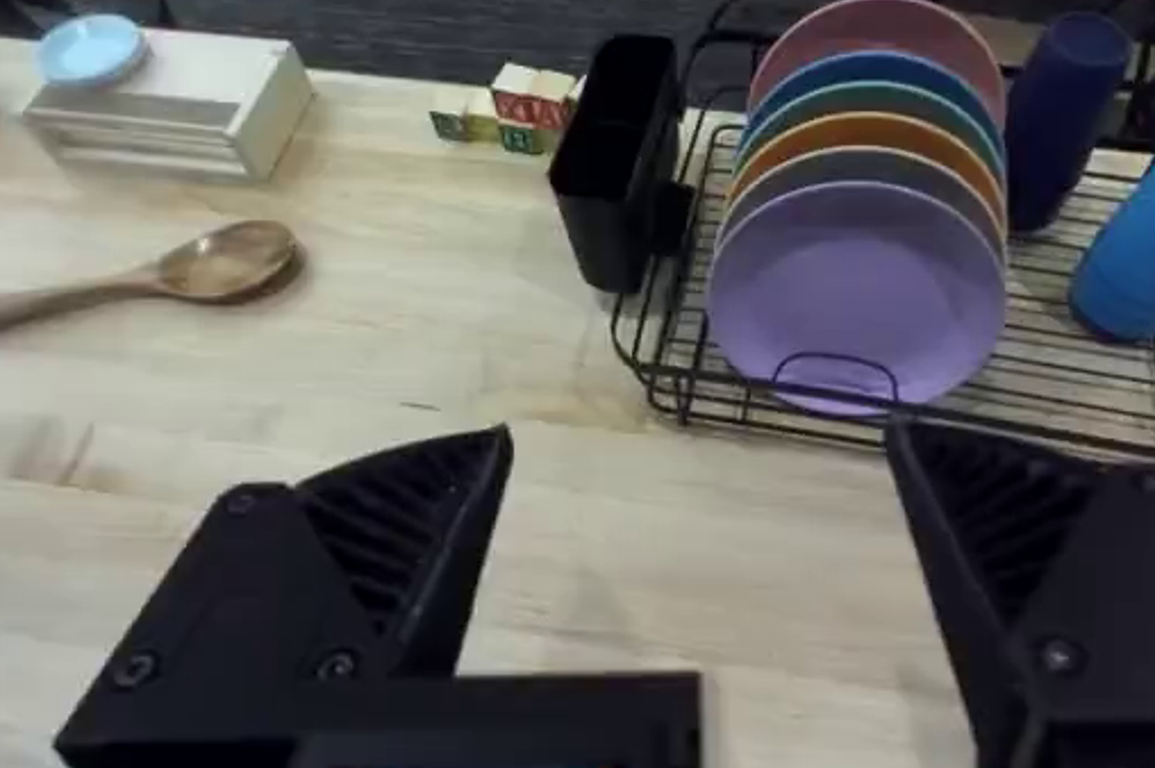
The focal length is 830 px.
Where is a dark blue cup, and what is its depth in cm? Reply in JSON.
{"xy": [1074, 69], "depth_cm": 50.6}
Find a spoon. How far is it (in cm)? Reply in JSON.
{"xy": [214, 271], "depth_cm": 61.8}
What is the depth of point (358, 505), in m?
0.166
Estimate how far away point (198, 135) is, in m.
0.644
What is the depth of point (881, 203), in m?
0.455
